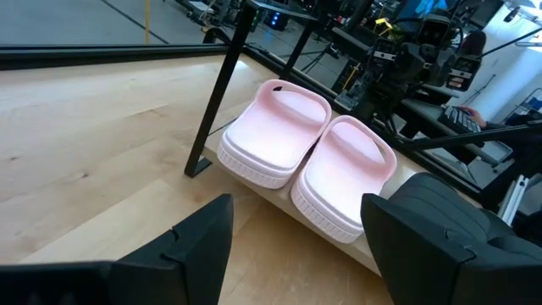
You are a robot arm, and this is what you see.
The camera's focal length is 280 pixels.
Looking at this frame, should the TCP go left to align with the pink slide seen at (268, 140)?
yes
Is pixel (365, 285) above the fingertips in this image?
no
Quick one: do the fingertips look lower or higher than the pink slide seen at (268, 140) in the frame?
lower
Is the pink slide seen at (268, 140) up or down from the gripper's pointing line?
down
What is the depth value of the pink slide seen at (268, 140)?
10.5 inches
